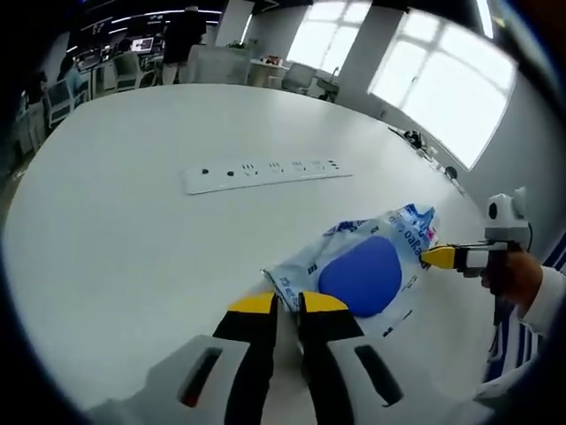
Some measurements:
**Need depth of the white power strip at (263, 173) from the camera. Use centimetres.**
25.6 centimetres

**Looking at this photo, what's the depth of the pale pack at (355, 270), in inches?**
6.6 inches

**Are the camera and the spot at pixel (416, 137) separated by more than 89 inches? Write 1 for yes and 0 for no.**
0

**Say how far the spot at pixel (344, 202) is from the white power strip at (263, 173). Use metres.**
0.127 metres

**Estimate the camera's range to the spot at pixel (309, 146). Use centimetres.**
36.7 centimetres

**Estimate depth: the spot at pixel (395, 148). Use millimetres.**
705 millimetres

